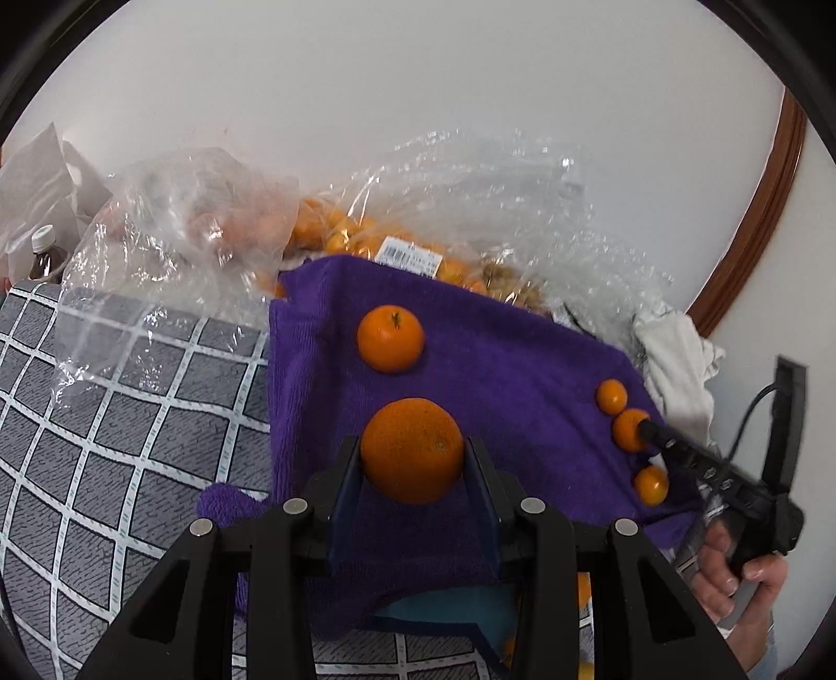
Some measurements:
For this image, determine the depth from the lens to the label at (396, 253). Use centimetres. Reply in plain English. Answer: Measured from the camera, the label at (396, 253) is 28.5 centimetres away.
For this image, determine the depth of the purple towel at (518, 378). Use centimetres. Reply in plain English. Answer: Measured from the camera, the purple towel at (518, 378) is 25.6 centimetres away.
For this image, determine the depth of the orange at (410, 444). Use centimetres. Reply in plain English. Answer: Measured from the camera, the orange at (410, 444) is 10.6 centimetres away.
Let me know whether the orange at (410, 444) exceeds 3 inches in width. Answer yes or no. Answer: No.
